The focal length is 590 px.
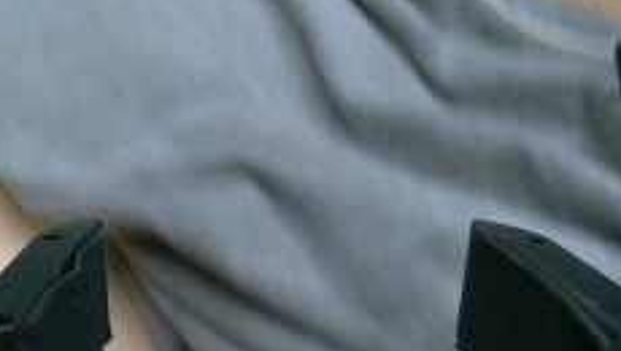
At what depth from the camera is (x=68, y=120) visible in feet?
0.474

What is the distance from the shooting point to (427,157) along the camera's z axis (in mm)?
168

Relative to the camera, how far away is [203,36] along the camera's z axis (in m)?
0.174

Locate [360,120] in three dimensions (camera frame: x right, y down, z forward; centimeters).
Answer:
(1.3, -1.5, 16.8)

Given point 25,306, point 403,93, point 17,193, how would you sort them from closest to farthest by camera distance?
point 25,306 < point 17,193 < point 403,93

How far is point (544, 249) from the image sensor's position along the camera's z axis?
85mm

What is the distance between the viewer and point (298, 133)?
0.529 feet

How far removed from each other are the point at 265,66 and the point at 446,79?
0.174 ft

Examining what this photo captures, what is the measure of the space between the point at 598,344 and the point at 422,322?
0.064 meters

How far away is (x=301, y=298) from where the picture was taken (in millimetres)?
126

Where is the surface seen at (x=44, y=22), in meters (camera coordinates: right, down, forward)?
(-0.076, -0.044, 0.162)

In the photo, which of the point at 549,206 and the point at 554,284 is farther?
the point at 549,206

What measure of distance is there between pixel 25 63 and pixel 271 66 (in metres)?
0.069

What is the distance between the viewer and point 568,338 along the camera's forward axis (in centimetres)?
7.2

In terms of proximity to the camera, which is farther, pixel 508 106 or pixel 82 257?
pixel 508 106

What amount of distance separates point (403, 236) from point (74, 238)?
8.3 cm

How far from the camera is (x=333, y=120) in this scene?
169mm

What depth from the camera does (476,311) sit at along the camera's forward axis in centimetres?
9.1

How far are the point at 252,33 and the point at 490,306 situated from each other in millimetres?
118

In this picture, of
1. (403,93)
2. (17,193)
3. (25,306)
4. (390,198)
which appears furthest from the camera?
(403,93)

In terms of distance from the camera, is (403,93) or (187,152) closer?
(187,152)

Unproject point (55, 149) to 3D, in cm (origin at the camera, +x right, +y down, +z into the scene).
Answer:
(-6.2, -0.6, 13.6)
